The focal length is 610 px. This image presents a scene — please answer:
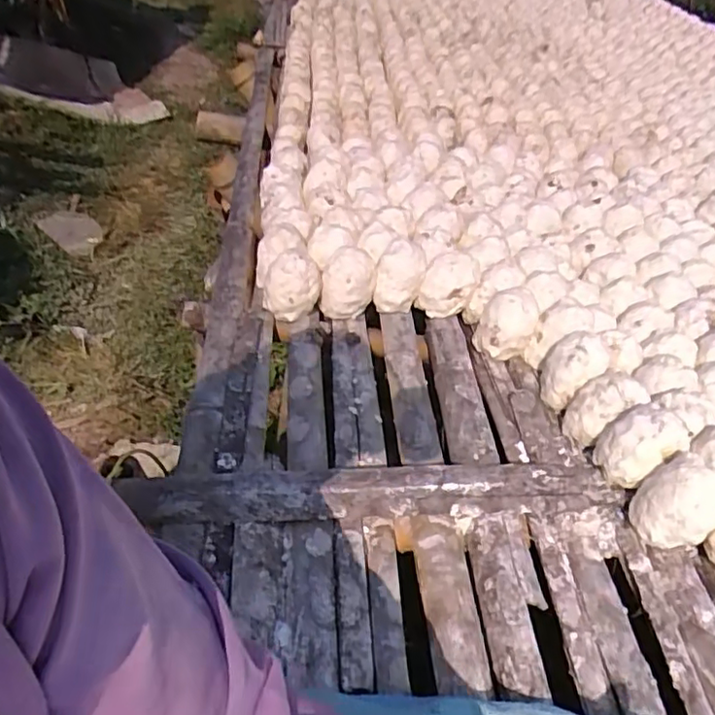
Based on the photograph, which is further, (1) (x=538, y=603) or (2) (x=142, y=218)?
(2) (x=142, y=218)

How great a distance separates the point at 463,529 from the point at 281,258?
0.447 metres

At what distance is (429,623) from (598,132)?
131.5cm

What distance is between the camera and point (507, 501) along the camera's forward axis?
68.6cm

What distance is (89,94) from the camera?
2.466 m

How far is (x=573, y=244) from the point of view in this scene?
3.658 feet

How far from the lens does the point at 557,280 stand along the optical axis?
0.957 meters

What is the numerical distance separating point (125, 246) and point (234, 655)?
1953 mm

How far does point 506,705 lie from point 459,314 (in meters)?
0.570

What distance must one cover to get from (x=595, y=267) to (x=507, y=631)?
68.9cm

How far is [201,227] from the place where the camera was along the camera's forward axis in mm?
2136

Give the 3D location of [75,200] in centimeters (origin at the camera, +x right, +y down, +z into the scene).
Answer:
(-97.0, -53.9, 211.0)

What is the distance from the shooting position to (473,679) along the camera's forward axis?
0.559 metres

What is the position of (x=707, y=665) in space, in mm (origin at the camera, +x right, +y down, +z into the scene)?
(343, 302, 593)

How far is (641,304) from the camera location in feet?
3.160

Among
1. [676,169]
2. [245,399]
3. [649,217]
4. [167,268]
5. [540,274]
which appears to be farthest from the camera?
[167,268]

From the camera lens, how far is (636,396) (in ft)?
2.470

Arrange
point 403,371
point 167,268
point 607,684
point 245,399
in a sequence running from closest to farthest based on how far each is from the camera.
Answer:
1. point 607,684
2. point 245,399
3. point 403,371
4. point 167,268

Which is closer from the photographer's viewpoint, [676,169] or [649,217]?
[649,217]

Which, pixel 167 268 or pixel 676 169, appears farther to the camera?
pixel 167 268

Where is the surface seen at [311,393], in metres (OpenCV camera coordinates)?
(-0.061, 0.048, 0.802)

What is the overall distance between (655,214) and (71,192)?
1.870 m

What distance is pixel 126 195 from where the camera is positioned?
2168 mm
